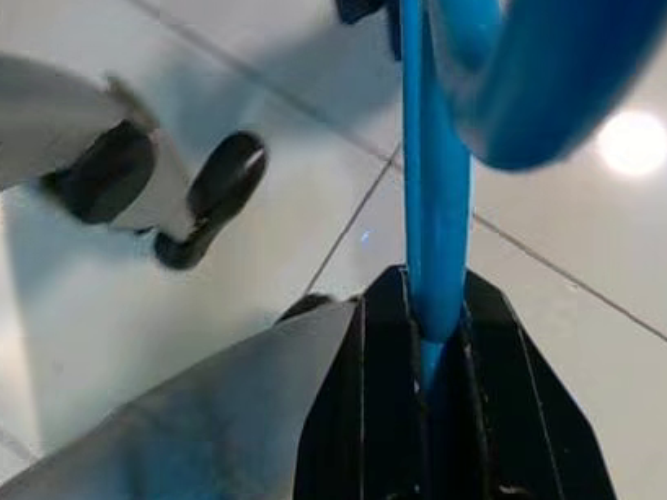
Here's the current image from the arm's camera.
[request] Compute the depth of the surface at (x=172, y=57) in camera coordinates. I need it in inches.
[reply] Approximately 31.6 inches
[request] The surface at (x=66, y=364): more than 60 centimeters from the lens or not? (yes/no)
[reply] Yes
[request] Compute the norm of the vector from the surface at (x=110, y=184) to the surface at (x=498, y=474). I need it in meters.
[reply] Approximately 0.428 meters
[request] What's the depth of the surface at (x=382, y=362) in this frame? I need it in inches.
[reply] Approximately 3.1 inches
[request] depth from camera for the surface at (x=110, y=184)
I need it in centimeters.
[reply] Approximately 45.6 centimeters
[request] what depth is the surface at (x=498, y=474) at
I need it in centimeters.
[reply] Approximately 6.8 centimeters
